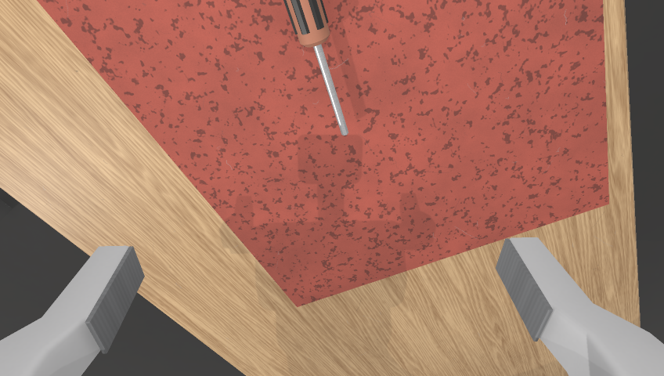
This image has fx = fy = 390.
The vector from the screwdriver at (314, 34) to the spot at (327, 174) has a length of 5 inches.
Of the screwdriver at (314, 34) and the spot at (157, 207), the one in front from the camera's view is the screwdriver at (314, 34).
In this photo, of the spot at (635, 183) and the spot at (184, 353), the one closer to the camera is the spot at (635, 183).
